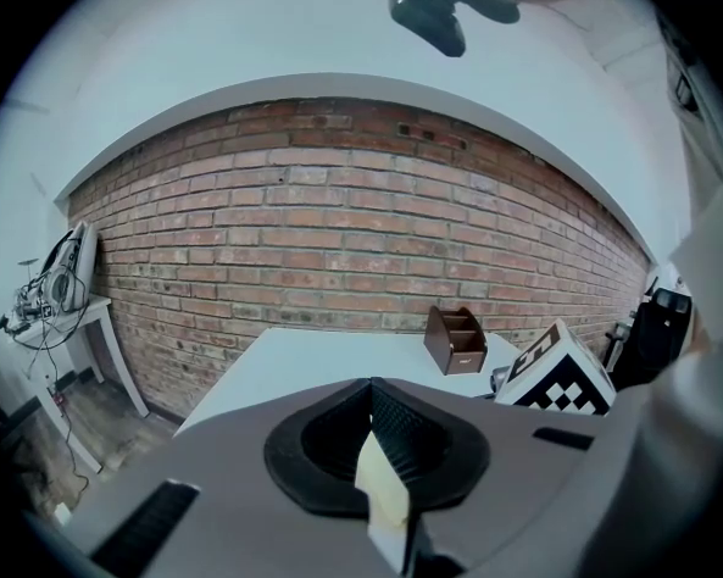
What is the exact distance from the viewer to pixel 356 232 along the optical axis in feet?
1.66

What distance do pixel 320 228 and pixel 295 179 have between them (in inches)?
6.24

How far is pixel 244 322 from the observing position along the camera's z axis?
1.788ft

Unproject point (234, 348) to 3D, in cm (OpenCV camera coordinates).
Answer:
(-44.8, 20.5, 56.3)

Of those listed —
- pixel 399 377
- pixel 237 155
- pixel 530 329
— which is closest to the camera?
pixel 399 377

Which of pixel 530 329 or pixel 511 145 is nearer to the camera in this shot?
pixel 511 145

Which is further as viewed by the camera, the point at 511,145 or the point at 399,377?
the point at 511,145

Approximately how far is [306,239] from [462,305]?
1.734 ft

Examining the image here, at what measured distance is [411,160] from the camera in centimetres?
46.0

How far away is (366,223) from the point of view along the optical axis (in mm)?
498

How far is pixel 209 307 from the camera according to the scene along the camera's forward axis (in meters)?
0.53

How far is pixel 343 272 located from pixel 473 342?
392 millimetres

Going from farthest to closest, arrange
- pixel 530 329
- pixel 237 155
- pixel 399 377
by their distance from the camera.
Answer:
pixel 530 329 → pixel 237 155 → pixel 399 377

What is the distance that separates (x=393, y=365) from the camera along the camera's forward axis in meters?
0.41

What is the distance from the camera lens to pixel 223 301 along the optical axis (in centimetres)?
52.9

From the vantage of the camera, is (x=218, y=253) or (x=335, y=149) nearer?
(x=335, y=149)

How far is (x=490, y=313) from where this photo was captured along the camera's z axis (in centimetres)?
56.7

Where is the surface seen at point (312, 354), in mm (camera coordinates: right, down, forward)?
(-120, 159, 429)

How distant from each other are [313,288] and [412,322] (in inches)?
12.69

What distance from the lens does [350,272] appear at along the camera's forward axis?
527 mm

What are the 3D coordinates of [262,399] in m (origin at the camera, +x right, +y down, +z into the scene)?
(-0.173, 0.189, 0.269)

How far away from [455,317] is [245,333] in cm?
64.8

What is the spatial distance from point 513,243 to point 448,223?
274mm
